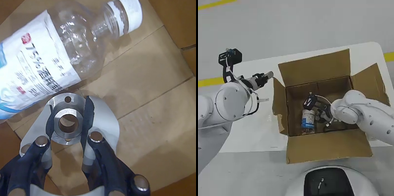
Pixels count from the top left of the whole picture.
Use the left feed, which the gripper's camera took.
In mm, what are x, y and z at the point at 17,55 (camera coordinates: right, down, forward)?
(-57, -30, 87)

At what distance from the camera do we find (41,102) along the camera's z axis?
0.512 feet

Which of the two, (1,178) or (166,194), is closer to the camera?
(1,178)

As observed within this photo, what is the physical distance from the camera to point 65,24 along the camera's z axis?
92 mm

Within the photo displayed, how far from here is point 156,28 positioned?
152 mm

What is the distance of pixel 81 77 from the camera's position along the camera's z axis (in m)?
0.10

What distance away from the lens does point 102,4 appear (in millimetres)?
144

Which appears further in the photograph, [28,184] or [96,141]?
[96,141]

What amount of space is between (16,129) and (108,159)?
0.14m

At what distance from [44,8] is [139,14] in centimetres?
9.9

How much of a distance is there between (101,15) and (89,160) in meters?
0.11

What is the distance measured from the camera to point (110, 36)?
0.12 metres

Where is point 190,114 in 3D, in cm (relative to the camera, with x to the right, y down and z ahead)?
(10.3, 1.9, 16.7)

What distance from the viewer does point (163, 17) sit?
5.70 inches

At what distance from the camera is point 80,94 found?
0.517ft

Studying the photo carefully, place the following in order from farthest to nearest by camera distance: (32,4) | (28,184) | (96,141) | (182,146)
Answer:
(182,146) → (32,4) → (96,141) → (28,184)

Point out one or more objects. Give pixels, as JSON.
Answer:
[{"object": "clear plastic bottle", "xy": [28, 72]}]
